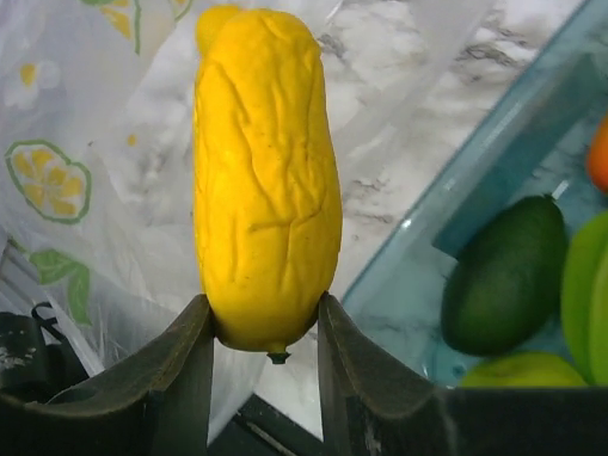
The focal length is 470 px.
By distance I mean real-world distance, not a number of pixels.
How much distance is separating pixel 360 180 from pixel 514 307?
16.1cm

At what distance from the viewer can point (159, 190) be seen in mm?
491

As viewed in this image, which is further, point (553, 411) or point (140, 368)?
point (140, 368)

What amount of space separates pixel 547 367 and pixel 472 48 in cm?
22.9

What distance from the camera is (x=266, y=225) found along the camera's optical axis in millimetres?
126

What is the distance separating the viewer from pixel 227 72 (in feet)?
0.480

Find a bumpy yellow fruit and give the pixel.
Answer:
(269,171)

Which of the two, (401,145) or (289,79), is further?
(401,145)

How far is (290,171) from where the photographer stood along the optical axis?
132 millimetres

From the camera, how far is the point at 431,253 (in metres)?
0.330

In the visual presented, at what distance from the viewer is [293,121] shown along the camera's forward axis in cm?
14.0

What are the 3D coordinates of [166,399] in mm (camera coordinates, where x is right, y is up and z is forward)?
(-24, -30, 79)

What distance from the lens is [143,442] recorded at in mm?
68

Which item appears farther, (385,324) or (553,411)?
(385,324)

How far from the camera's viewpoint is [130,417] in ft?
0.204

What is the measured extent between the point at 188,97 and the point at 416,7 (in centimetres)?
24.6

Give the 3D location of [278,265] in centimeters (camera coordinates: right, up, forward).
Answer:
(-0.7, -1.0, 12.5)

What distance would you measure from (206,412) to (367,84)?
325mm
